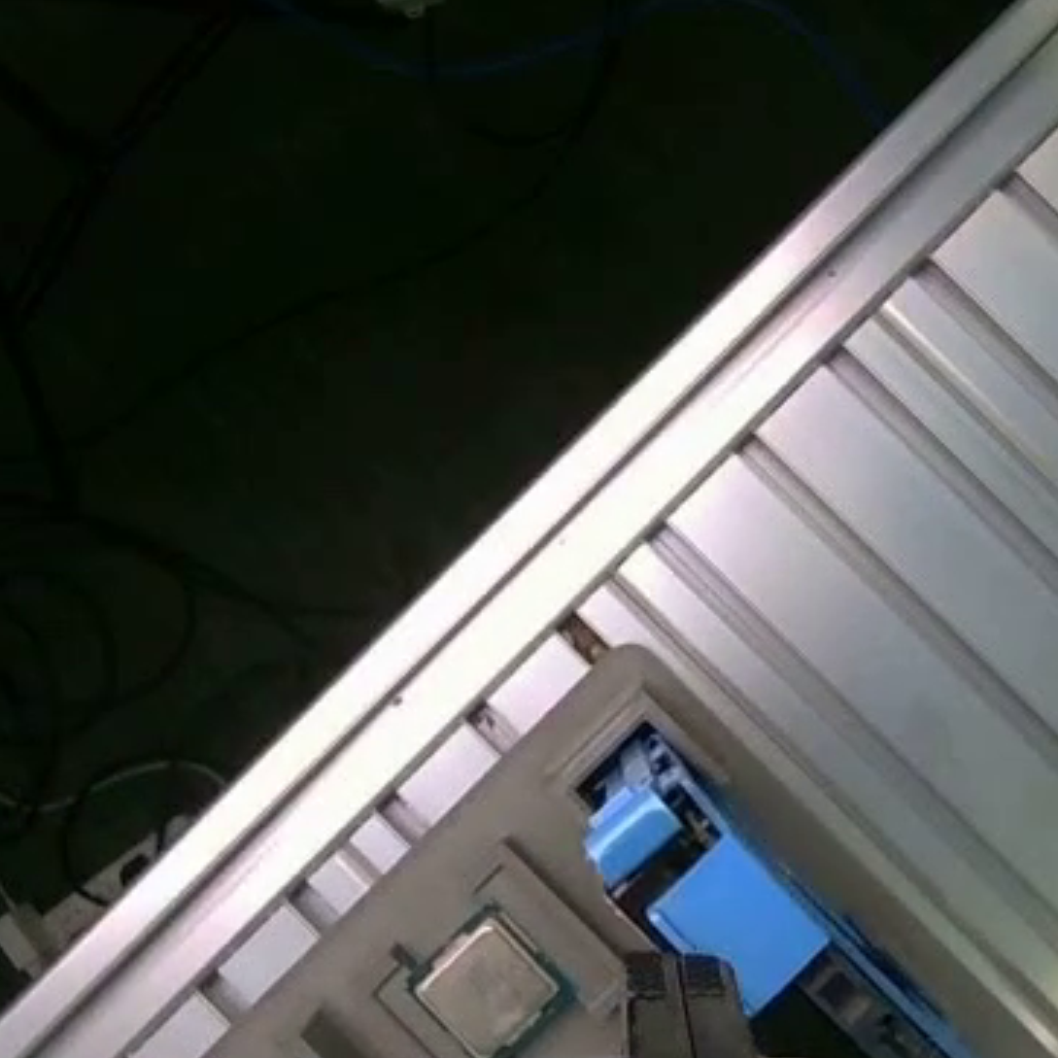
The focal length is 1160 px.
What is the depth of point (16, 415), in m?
1.202
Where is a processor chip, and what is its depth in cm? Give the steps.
Location: (491, 992)
Opposite edges: (449, 947), (528, 1033)
Size in pixels = √((528 - 449)² + (1033 - 947)²) = 117 px
True size ≈ 3.5 cm
Depth = focal length × true size / size in pixels = 1160 × 3.5 / 117 = 34.7 cm
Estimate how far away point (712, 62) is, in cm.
120.7
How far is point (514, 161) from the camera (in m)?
1.203
